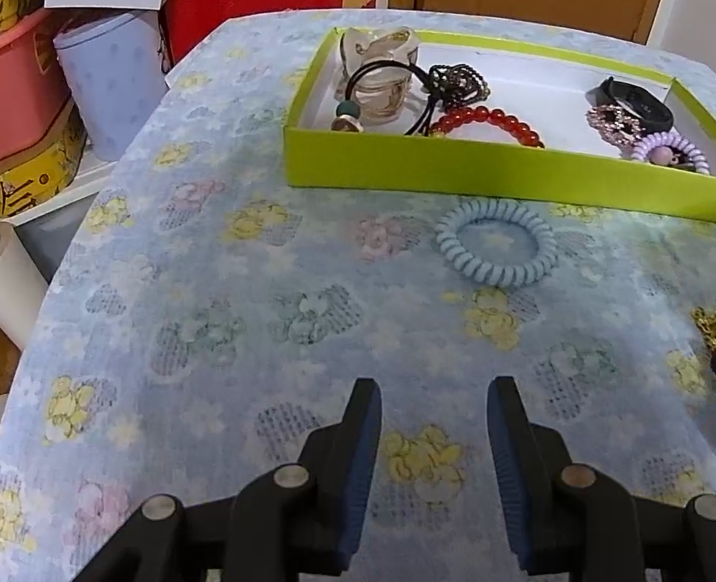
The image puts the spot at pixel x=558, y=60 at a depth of 28.2 centimeters.
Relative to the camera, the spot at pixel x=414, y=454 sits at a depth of 13.6 centimeters.
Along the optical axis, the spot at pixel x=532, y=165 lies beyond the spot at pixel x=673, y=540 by 13.7 centimeters.
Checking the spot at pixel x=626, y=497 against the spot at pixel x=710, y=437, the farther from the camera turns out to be the spot at pixel x=710, y=437.
